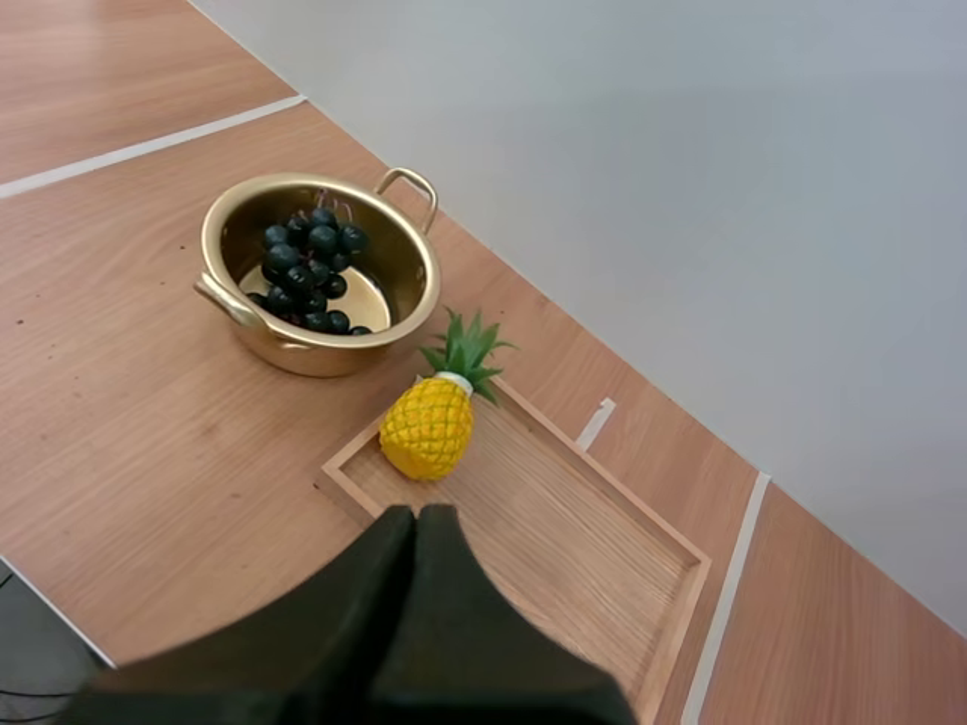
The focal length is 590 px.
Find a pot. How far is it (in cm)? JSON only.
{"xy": [319, 352], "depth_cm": 39.2}
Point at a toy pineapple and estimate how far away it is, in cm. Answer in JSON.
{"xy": [426, 428], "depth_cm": 37.0}
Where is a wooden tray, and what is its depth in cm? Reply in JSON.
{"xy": [590, 561], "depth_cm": 42.7}
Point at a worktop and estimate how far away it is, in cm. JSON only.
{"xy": [138, 410], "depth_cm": 37.1}
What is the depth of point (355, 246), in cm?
43.1
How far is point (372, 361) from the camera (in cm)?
44.3
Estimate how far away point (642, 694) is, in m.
0.378
